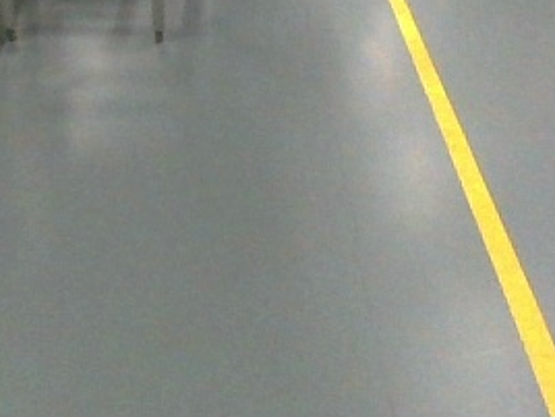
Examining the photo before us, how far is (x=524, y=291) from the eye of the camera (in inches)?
66.62

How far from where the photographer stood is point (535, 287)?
5.602 feet

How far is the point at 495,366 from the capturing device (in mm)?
1521

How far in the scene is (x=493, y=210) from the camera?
191.2 cm

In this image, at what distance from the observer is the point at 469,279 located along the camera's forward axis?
1712 mm

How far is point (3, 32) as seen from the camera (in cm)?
253.9

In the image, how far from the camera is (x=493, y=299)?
166.9cm
